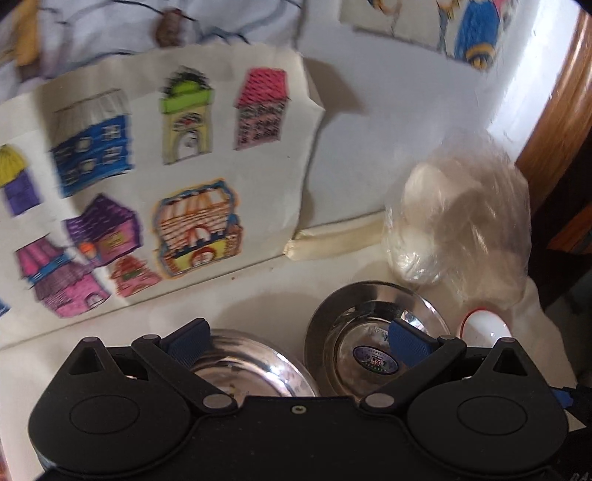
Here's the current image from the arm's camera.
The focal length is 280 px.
Operator: Is the white bowl at 483,327 nearer than 600 millimeters to the camera or not? Return a boolean.
Robot: true
Operator: i need the depth for the spot at 407,198
Use mm. Roughly is fine.
Robot: 249
Operator: For the steel bowl at 255,374 and the steel plate at 374,333, whose distance to the camera is larger?
Robot: steel plate
Operator: When you look at this picture and think about how far things are from the camera, which would you say is nearer, the spot at 71,274 or the spot at 364,409?
Robot: spot at 364,409
Operator: Find how much deeper the spot at 396,217 is than the spot at 318,16 in this image. Use mm. Roughly is fine.
Robot: 136
Operator: What distance separates the spot at 472,164 from the camera in mm? Roughly is fine.
Robot: 224
Operator: Give the depth of the spot at 431,135 relative to the camera. Use mm. Roughly is fine.
Robot: 276
